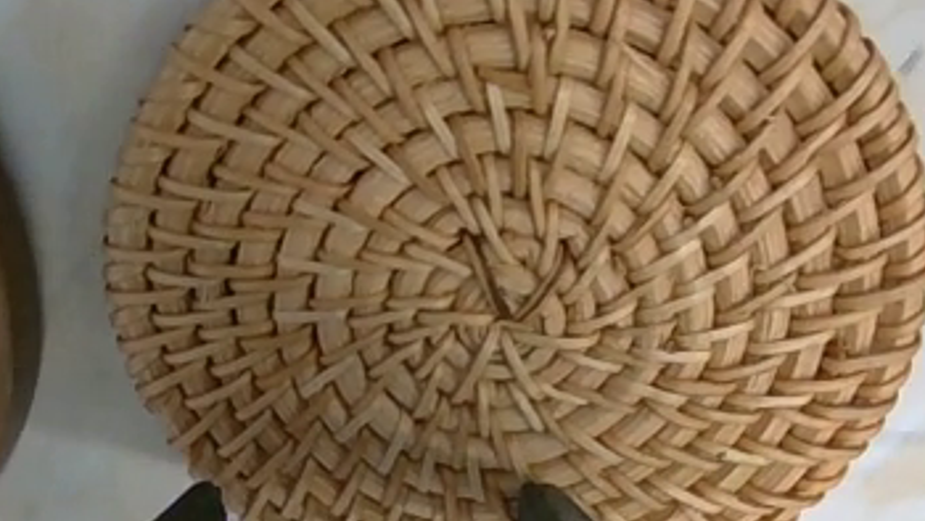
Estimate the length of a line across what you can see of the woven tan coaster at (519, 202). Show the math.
Physical span ≈ 9.4 cm
Edge pixels: (114, 321), (918, 153)
Span in the image = √((918 - 114)² + (321 - 153)²) = 821 px
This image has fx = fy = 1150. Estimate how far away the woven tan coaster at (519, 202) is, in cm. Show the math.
Distance from the camera = focal length · physical span / span in the image = 1150 · 9.4 / 821 = 13.2 cm
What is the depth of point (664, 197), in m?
0.128
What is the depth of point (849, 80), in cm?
12.2
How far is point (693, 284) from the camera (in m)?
0.132
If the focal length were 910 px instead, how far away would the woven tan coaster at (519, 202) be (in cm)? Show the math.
Distance from the camera = focal length · physical span / span in the image = 910 · 9.4 / 821 = 10.4 cm
